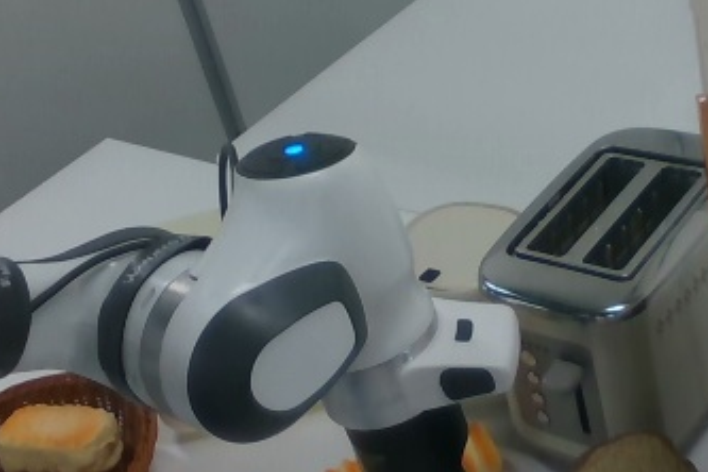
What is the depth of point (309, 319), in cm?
68.3
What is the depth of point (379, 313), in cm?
74.2
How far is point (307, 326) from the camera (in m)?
0.683
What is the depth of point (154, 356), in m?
0.686
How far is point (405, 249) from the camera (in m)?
0.750
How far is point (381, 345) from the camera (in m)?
0.750
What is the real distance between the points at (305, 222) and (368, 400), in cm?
13.0
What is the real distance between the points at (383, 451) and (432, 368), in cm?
7.3
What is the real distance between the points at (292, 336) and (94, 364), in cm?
13.4
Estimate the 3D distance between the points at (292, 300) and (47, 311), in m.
0.144
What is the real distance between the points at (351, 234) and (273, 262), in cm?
5.0
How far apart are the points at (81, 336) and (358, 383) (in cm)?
16.1
